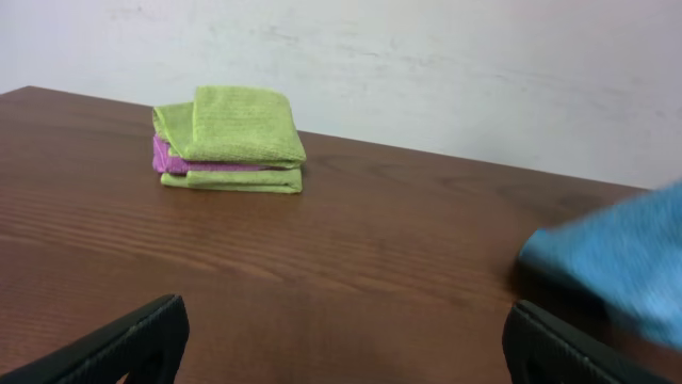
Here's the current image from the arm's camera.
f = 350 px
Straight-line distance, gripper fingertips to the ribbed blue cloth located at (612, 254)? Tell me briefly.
My estimate: 29.2 cm.
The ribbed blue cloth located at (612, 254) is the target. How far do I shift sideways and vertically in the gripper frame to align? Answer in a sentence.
The gripper should go 22.2 cm to the right and 9.8 cm down.
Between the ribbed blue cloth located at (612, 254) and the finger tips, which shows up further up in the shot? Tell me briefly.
In the shot, the ribbed blue cloth located at (612, 254) appears further up.
